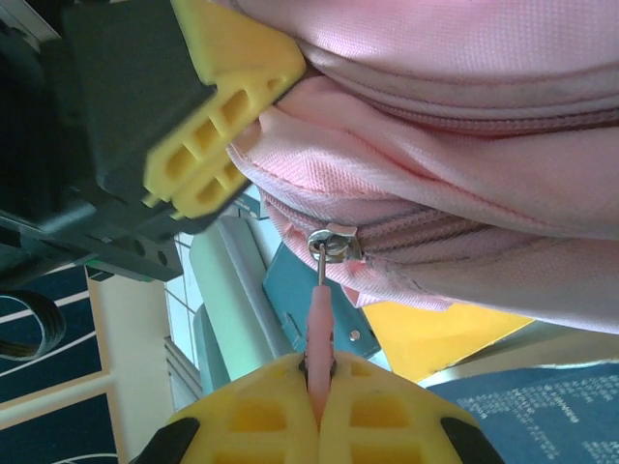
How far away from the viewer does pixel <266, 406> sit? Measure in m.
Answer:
0.070 m
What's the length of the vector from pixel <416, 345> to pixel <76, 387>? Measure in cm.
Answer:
65.7 cm
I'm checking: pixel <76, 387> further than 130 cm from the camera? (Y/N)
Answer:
N
